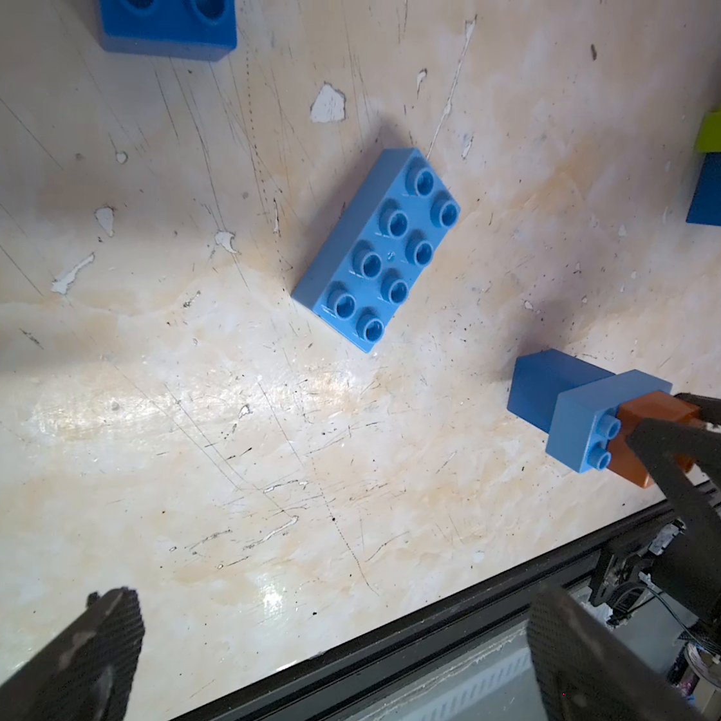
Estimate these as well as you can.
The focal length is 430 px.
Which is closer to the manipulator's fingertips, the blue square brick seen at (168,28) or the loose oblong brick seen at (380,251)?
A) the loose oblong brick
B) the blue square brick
A) the loose oblong brick
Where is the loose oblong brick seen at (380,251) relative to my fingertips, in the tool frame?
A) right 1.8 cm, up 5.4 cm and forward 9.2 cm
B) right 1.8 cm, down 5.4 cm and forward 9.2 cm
A) right 1.8 cm, up 5.4 cm and forward 9.2 cm
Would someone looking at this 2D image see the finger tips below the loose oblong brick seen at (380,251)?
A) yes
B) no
A) yes
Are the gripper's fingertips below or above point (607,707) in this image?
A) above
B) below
A) above
